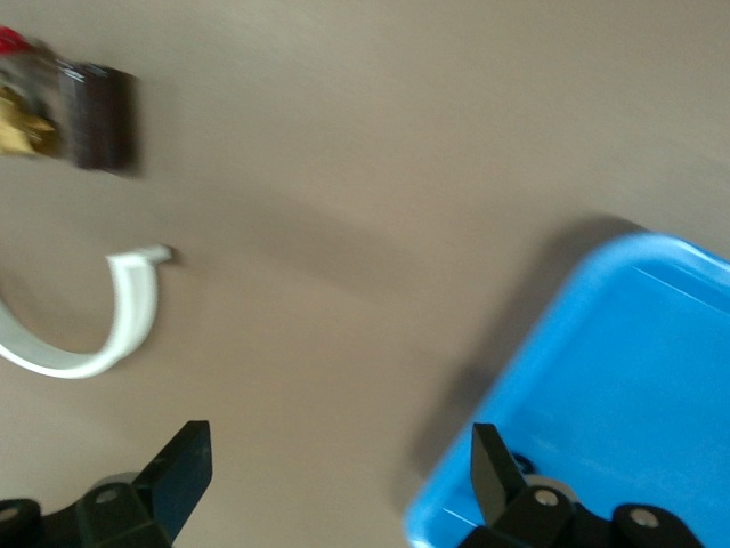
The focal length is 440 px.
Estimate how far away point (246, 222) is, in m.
0.29
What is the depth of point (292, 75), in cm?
25.5
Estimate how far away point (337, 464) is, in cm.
33.7
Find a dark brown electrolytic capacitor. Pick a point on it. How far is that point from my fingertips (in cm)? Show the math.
Where the fingertips would meet: pixel (340, 446), depth: about 16.4 cm
Dark brown electrolytic capacitor: pixel (95, 90), depth: about 26.2 cm
Forward = object depth - fingertip depth = 26.2 - 16.4 = 9.8 cm
Right of the fingertips: about -15.3 cm
Down from the fingertips: about -17.5 cm
Distance = sqrt(forward^2 + right^2 + down^2) = sqrt(9.8^2 + (-15.3)^2 + (-17.5)^2) = 25.2 cm
